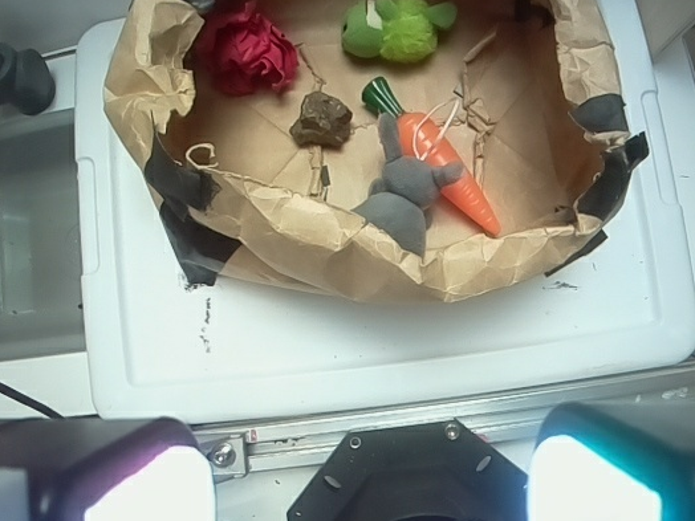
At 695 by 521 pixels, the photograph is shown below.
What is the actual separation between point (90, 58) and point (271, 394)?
0.930ft

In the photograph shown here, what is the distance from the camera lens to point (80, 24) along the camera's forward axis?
33.1 cm

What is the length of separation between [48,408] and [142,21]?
10.70 inches

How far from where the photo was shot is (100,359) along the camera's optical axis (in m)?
0.295

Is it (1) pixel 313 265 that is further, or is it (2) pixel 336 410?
(2) pixel 336 410

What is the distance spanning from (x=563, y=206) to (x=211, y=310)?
23.7cm

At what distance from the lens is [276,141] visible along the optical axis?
11.83 inches

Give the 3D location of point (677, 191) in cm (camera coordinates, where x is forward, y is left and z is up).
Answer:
(29.4, -23.2, 5.0)

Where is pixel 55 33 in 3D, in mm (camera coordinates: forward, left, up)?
(331, 228, 178)

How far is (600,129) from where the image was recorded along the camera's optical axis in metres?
0.194

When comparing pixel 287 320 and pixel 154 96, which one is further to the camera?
pixel 287 320

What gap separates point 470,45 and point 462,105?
0.044 metres

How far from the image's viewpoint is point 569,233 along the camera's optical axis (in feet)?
0.610

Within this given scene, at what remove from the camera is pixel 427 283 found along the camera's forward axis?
7.37 inches

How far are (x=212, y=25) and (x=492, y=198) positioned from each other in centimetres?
20.0

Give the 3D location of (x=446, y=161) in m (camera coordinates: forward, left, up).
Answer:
(0.266, -0.059, 0.060)

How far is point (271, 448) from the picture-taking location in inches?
11.37

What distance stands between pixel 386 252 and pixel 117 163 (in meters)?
0.232

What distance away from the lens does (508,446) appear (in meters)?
0.280

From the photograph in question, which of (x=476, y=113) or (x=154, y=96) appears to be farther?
(x=476, y=113)

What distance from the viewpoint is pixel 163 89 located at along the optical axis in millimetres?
208
